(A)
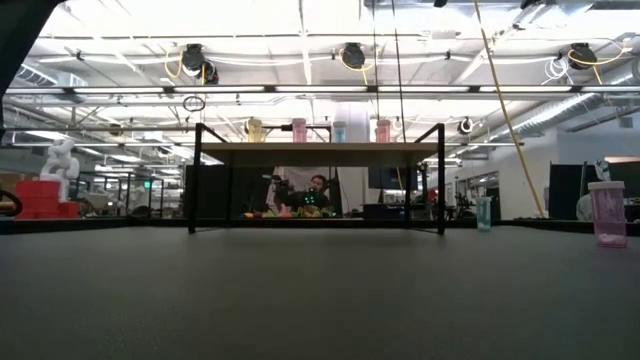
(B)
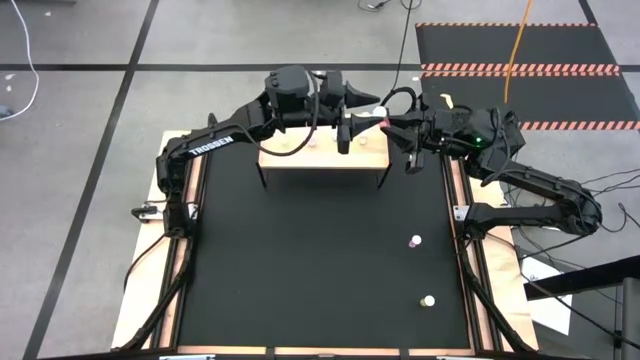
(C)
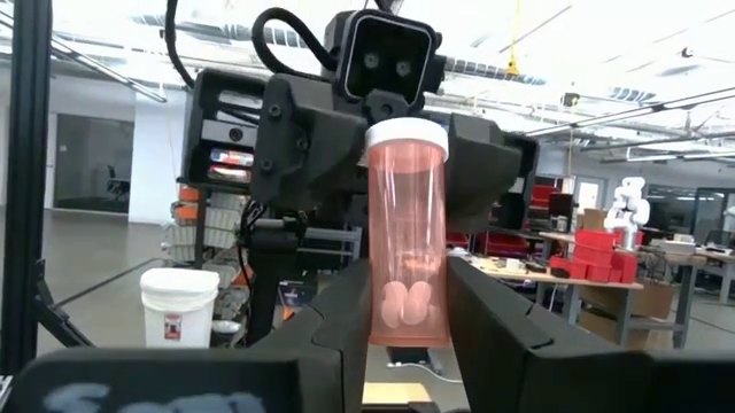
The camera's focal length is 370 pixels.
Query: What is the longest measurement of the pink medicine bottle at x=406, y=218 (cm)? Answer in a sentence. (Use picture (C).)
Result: The actual length of the pink medicine bottle at x=406, y=218 is close to 6.1 cm.
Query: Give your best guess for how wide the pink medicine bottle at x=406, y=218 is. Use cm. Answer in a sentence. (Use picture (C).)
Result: For the pink medicine bottle at x=406, y=218, the width is 2.1 cm.
